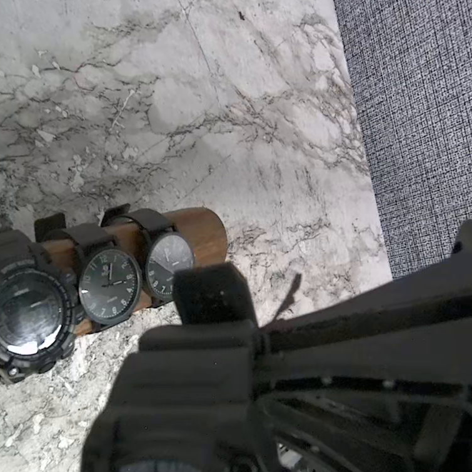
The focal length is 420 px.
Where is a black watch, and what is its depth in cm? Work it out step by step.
Pixel: (22, 316)
Edges: (2, 228), (35, 372)
Span in pixels = sqrt((35 - 2)^2 + (372 - 228)^2) = 148 px
Actual span ≈ 6.4 cm
Depth = focal length * actual span / span in pixels = 420 * 6.4 / 148 = 18.2 cm
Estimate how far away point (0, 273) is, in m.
0.17
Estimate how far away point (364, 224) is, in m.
0.62
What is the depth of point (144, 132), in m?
0.36
